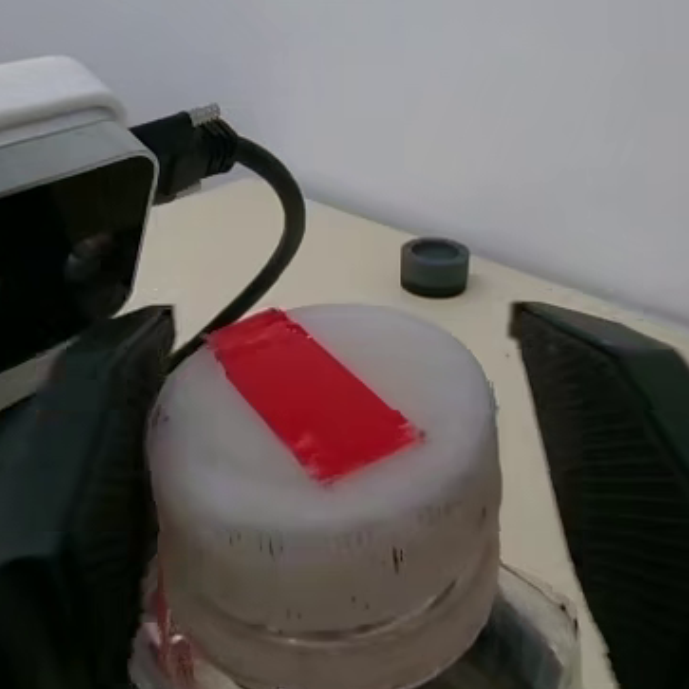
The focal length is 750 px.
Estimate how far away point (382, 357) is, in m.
0.09
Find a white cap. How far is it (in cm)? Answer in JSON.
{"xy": [344, 591], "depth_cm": 7.4}
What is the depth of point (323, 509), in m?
0.07
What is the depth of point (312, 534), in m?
0.07
